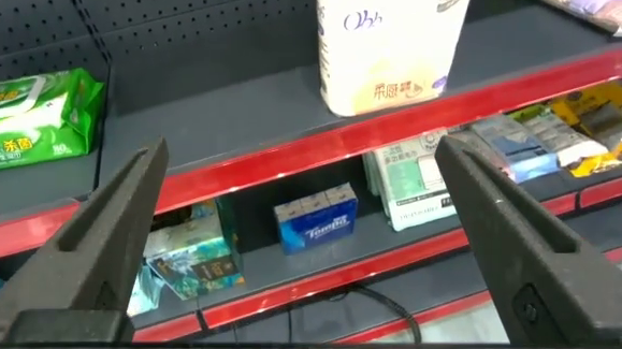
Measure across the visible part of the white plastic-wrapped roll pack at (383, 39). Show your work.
Real size ~ 15.1 cm
Edges: (319, 39), (458, 39)
Apparent size = 458 - 319 = 139 px
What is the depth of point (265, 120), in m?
0.439
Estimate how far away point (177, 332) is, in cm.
68.5
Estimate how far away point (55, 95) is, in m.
0.416
